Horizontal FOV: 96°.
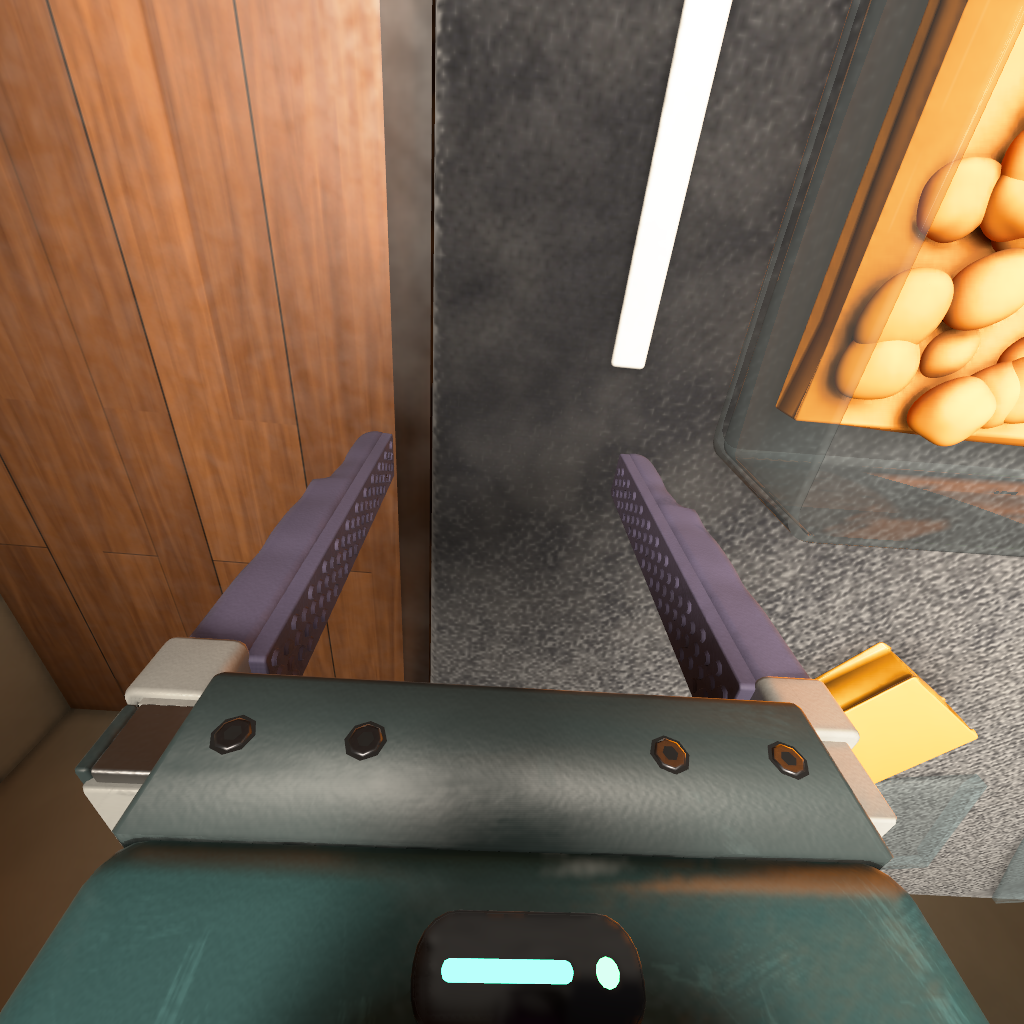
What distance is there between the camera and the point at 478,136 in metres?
0.20

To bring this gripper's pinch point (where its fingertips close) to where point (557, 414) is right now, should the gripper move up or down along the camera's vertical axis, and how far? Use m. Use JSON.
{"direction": "up", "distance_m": 0.038}

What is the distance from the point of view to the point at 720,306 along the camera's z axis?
23.0 cm

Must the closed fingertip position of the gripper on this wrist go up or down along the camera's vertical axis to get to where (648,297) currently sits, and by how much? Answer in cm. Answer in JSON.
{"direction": "up", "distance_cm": 8.7}

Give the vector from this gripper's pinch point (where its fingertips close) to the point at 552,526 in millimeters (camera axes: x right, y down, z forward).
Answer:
(28, 27, 129)

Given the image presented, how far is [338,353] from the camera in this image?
94.7cm

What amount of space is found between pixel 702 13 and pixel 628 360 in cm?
12.8

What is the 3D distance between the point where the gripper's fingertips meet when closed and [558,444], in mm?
107

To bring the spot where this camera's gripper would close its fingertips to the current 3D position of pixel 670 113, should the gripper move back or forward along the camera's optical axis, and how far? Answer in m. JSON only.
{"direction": "forward", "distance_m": 0.021}

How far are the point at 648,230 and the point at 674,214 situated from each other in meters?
0.01

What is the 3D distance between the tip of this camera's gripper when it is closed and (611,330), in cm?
11.5

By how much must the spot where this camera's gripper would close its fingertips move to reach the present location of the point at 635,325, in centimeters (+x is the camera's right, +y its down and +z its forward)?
(6.4, -7.6, 6.2)

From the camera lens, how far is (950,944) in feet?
3.99

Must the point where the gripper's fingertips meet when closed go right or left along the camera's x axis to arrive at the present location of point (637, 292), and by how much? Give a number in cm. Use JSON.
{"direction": "right", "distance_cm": 6.3}

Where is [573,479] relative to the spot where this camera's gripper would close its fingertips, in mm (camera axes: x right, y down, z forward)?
(40, -2, 112)

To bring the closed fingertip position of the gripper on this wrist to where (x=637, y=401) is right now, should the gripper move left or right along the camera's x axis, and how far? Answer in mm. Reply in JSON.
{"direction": "right", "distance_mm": 72}

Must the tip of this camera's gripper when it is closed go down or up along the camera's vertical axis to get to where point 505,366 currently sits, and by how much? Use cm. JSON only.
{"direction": "up", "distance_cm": 6.0}

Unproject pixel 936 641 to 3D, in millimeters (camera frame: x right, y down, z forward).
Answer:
(322, 98, 348)

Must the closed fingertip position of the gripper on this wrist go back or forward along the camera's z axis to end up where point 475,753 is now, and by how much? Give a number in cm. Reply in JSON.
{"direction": "back", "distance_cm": 11.3}
